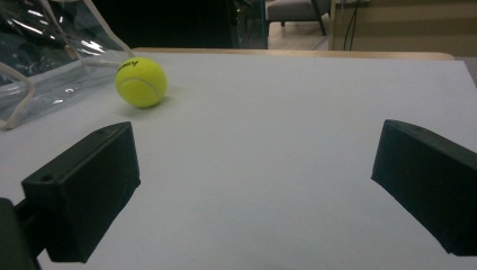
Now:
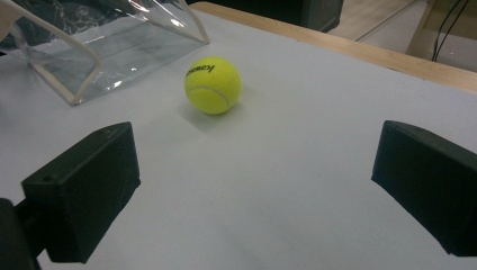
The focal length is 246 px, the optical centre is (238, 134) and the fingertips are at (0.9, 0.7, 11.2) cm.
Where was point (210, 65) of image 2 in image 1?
[134, 61]
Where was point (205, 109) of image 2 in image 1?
[136, 100]
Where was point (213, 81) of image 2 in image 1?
[138, 72]
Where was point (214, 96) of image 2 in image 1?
[141, 85]
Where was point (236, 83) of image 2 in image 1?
[160, 73]
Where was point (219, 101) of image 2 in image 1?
[147, 90]
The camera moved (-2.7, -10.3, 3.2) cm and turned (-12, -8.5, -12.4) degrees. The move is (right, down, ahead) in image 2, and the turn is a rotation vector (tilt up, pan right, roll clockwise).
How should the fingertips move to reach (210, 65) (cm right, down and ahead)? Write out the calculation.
Same point in image 1: (134, 61)
Lens distortion: small
Without the rotation = (134, 61) rotated by (12, 8.5, 12.4) degrees = (191, -13)
Parallax in y = -13 - 65 = -78 px
Pixels from centre = -13 - 134 = -147 px
Depth = (focal length · move down - pixels from centre · move ahead) / parallax = (246 · (-10.3) - (-147) · 3.2) / (-78) = (-2533.8 - (-470.4)) / (-78) = -2063.4 / (-78) = 26.5 cm
Right of the camera = (x - centre x) · depth / focal length = (210 - 238) · 26.5 / 246 = -3.0 cm
Down from the camera = (y - centre y) · depth / focal length = (65 - 134) · 26.5 / 246 = -7.4 cm
Offset = (right, down, depth) - fingertips = (-3.0, -7.4, 26.5) - (0.9, 0.7, 11.2) = (-3.9, -8.1, 15.3) cm
Between the fingers? no
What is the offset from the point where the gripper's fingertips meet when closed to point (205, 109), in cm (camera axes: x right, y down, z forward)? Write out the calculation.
Same point in image 1: (136, 100)
Lens distortion: small
Without the rotation = (136, 100) rotated by (12, 8.5, 12.4) degrees = (187, 30)
Parallax in y = 30 - 109 = -79 px
Pixels from centre = 30 - 134 = -104 px
Depth = (focal length · move down - pixels from centre · move ahead) / parallax = (246 · (-10.3) - (-104) · 3.2) / (-79) = (-2533.8 - (-332.8)) / (-79) = -2201 / (-79) = 27.9 cm
Right of the camera = (x - centre x) · depth / focal length = (205 - 238) · 27.9 / 246 = -3.7 cm
Down from the camera = (y - centre y) · depth / focal length = (109 - 134) · 27.9 / 246 = -2.8 cm
Offset = (right, down, depth) - fingertips = (-3.7, -2.8, 27.9) - (0.9, 0.7, 11.2) = (-4.6, -3.5, 16.7) cm
Between the fingers? no
